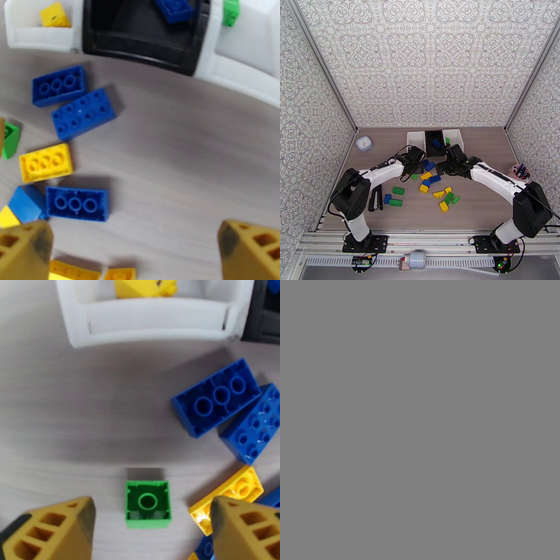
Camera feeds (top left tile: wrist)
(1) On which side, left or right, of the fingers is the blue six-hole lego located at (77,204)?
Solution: The answer is left.
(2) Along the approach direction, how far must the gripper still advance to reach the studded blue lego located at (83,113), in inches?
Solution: Around 5.1 inches to go.
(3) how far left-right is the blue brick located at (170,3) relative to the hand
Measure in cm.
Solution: Probably 3.8 centimetres to the right.
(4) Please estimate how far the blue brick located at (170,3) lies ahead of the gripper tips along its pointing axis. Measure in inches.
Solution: About 7.9 inches along the axis.
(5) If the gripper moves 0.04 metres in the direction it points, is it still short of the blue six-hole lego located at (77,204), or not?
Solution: yes
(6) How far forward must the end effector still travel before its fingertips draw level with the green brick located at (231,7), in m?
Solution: 0.183 metres along the approach axis.
